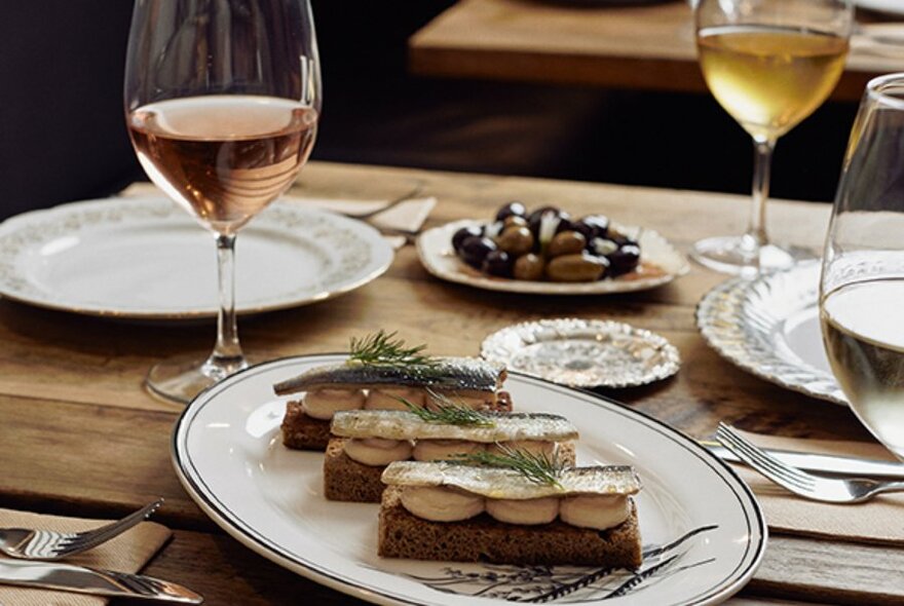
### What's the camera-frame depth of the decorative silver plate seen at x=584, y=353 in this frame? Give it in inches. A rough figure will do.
44

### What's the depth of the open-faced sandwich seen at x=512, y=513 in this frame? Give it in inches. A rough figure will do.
35

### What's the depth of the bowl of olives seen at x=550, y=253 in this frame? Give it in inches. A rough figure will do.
47

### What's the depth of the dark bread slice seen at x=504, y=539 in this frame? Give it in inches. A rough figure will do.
35

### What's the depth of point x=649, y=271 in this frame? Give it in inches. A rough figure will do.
48

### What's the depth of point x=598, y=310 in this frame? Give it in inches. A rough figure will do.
47

